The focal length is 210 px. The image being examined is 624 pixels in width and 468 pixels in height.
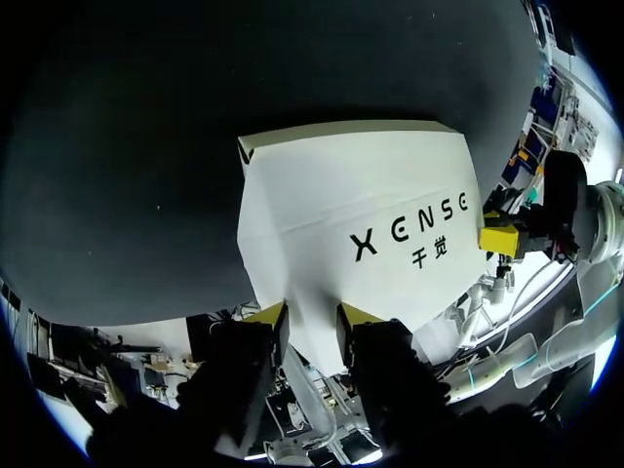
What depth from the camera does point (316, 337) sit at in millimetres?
111

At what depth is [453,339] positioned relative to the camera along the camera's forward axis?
3.666m

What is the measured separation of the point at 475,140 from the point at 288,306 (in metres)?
0.351

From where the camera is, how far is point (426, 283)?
0.432 ft

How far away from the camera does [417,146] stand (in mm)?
117

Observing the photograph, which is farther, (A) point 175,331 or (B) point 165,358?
(B) point 165,358

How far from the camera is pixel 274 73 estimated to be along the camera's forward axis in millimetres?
97

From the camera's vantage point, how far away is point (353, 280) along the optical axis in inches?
4.39

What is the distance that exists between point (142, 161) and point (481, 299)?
163.0 centimetres

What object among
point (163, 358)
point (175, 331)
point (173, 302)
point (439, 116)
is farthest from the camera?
point (163, 358)

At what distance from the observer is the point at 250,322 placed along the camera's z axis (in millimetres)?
84

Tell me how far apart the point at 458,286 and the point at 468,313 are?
139.7cm

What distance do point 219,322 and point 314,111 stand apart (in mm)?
1390

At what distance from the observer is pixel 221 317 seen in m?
1.008

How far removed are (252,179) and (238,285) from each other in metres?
0.172

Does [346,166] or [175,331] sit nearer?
[346,166]

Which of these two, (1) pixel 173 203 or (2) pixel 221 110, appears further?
(1) pixel 173 203

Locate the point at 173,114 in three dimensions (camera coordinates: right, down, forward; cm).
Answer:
(-8.3, -6.8, 8.6)

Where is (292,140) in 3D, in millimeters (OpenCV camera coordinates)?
(-10, -43, 94)

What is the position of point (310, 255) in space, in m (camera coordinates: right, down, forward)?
(-0.002, 0.013, 0.103)

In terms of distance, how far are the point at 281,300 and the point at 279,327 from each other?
0.098 ft

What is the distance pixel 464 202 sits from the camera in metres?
0.140

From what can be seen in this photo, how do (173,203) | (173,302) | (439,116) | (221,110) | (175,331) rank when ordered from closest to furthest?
(221,110) → (173,203) → (439,116) → (173,302) → (175,331)
